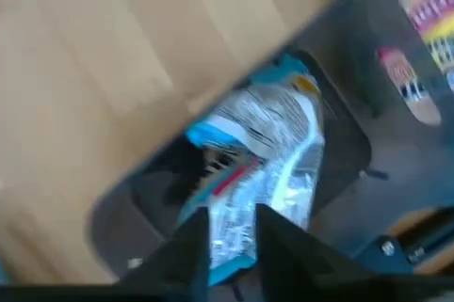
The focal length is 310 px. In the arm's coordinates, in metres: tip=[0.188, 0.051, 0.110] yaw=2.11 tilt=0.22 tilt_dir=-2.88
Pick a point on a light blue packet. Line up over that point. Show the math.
Light blue packet: pixel (264, 169)
Going straight down, the gripper lands at: (206, 168)
Gap right in the image ≈ 0.024 m
Gap up in the image ≈ 0.011 m
Image right, in the arm's axes = (cos(yaw), sin(yaw)) = (cos(2.11), sin(2.11)) = (-0.513, 0.858)
Image up, in the arm's axes = (-sin(yaw), cos(yaw)) = (-0.858, -0.513)
Move = gap right · image right + gap up · image up = 0.024 · (-0.513, 0.858) + 0.011 · (-0.858, -0.513) = (-0.022, 0.015) m
Goal = tip + move = (0.188, 0.051) + (-0.022, 0.015) = (0.166, 0.066) m
Length of the move = √((-0.022)² + 0.015²) = 0.027 m
Lined up already (within 0.02 m)? 0.027 ≥ 0.02, so no
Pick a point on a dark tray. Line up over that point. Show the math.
Dark tray: pixel (411, 161)
Going straight down, the gripper lands at: (206, 168)
Gap right in the image ≈ 0.170 m
Gap up in the image ≈ 0.003 m
Image right, in the arm's axes = (cos(yaw), sin(yaw)) = (cos(2.11), sin(2.11)) = (-0.513, 0.858)
Image up, in the arm's axes = (-sin(yaw), cos(yaw)) = (-0.858, -0.513)
Move = gap right · image right + gap up · image up = 0.170 · (-0.513, 0.858) + 0.003 · (-0.858, -0.513) = (-0.090, 0.144) m
Goal = tip + move = (0.188, 0.051) + (-0.090, 0.144) = (0.098, 0.195) m
Length of the move = √((-0.090)² + 0.144²) = 0.170 m
Lined up already (within 0.02 m)? 0.170 ≥ 0.02, so no
